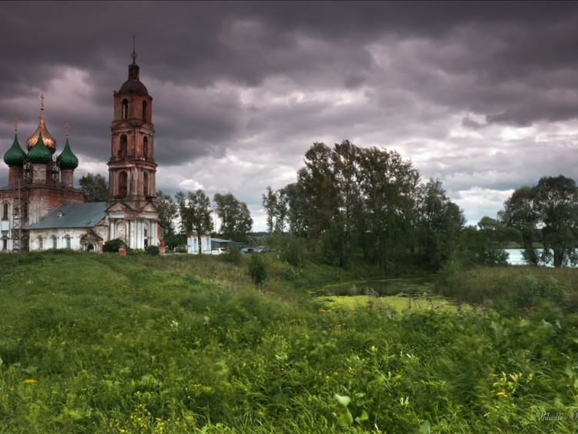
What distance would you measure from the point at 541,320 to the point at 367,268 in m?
34.3

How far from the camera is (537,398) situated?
3737 millimetres

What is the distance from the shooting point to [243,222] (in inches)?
2949

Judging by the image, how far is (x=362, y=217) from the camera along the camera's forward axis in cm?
3800

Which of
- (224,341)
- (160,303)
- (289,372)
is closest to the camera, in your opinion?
(289,372)

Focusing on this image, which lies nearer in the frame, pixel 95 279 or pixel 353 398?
pixel 353 398

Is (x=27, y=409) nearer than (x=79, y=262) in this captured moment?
Yes

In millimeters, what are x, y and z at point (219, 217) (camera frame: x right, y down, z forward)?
(-12559, 9, 73903)

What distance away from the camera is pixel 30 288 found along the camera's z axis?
12.4m

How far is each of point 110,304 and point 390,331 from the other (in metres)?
7.36

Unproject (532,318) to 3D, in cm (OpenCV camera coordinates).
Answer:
(313, 130, 528)

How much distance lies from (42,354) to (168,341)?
1967 mm

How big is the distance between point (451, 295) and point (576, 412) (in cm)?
2087

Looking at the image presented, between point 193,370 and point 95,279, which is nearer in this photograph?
point 193,370

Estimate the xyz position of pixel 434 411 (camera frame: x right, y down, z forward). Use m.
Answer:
(1.27, 1.69, 3.58)

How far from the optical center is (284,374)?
4.84 meters

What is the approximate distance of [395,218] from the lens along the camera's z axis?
38134 millimetres

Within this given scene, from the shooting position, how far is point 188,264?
1073 inches

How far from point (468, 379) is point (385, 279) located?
34.2 meters

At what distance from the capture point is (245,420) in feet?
12.9

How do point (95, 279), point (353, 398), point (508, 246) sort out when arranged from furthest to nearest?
point (508, 246) → point (95, 279) → point (353, 398)

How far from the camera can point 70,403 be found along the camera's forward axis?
448 centimetres

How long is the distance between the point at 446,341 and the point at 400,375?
5.54 feet
